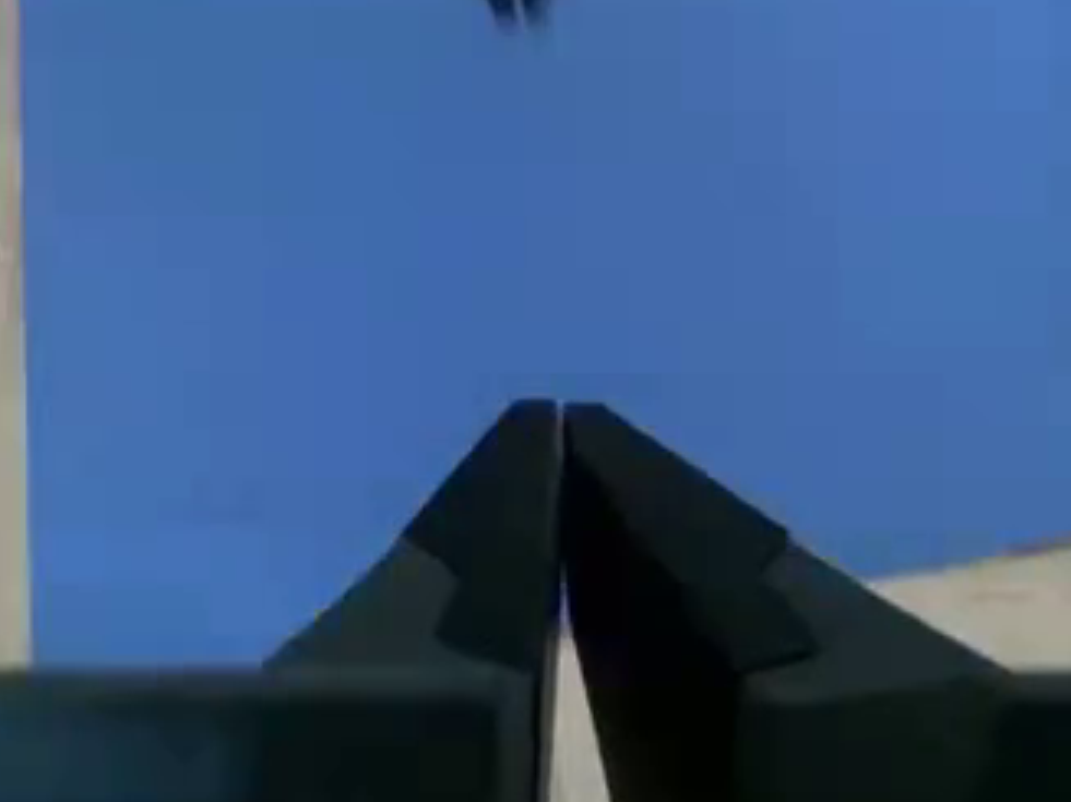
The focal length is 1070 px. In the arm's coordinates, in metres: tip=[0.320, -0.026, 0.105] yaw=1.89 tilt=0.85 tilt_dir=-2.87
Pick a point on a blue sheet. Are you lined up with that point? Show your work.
Blue sheet: pixel (804, 204)
Spot straight below the gripper: (491, 652)
Gap right in the picture ≈ 0.079 m
Gap up in the picture ≈ 0.108 m
Picture right, in the arm's axes = (cos(yaw), sin(yaw)) = (cos(1.89), sin(1.89)) = (-0.314, 0.949)
Picture up, in the arm's axes = (-sin(yaw), cos(yaw)) = (-0.949, -0.314)
Move = gap right × picture right + gap up × picture up = 0.079 × (-0.314, 0.949) + 0.108 × (-0.949, -0.314) = (-0.127, 0.041) m
Goal = tip + move = (0.320, -0.026) + (-0.127, 0.041) = (0.193, 0.015) m
Length of the move = √((-0.127)² + 0.041²) = 0.133 m
Lined up (within 0.02 m)? 0.133 ≥ 0.02, so no
